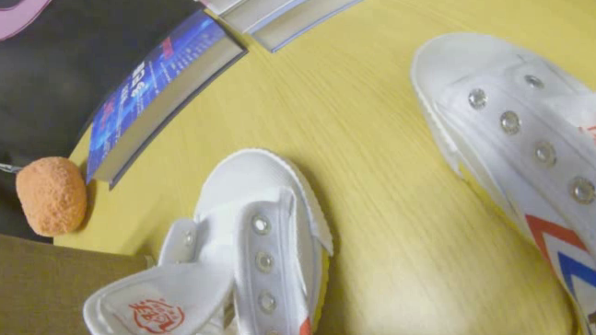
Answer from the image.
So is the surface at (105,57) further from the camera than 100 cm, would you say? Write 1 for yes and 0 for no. 0
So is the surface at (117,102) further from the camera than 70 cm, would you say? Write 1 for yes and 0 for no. 0
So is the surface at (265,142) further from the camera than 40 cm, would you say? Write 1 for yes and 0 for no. 0
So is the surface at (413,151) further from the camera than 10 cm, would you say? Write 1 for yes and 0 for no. 1
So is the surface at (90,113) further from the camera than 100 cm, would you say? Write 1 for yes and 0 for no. 0
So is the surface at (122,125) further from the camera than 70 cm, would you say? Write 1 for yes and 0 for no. 0
